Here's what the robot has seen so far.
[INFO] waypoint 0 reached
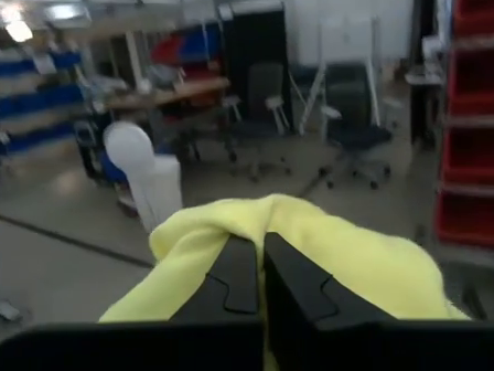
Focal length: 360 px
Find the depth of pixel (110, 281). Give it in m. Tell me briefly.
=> 2.41 m, roughly.
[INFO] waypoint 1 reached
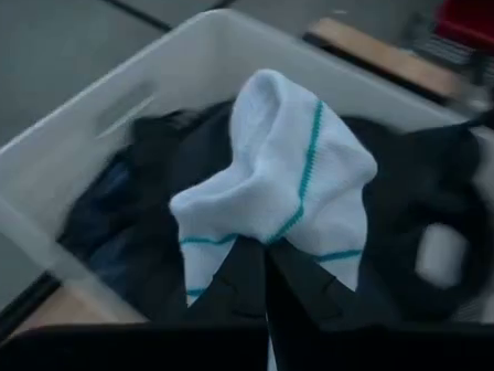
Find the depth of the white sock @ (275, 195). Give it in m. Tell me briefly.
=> The depth is 0.10 m.
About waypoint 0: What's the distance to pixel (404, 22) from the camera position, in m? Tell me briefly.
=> 3.65 m, roughly.
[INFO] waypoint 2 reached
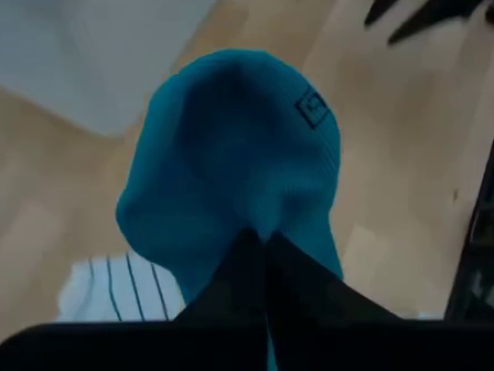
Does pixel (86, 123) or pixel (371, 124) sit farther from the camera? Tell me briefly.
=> Pixel (371, 124), by depth.
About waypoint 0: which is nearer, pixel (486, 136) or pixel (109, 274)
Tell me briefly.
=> Closer: pixel (486, 136)
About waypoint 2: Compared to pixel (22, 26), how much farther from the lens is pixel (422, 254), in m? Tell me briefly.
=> 0.18 m farther.
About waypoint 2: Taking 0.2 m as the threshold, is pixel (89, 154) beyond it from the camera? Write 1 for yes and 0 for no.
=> 1
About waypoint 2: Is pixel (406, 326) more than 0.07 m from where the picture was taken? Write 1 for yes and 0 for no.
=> 0
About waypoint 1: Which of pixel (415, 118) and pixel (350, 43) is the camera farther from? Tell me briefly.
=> I'd go with pixel (350, 43).
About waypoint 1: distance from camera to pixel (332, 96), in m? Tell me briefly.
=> Pixel (332, 96) sits about 0.37 m away.
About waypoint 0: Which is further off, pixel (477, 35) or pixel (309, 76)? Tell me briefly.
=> Pixel (309, 76), by depth.
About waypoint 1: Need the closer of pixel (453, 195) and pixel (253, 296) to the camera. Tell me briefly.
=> Pixel (253, 296) is closer to the camera.
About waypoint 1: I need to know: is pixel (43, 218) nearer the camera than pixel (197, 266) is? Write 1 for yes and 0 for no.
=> 0
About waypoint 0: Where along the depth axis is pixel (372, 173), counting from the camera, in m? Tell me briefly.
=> 3.52 m.
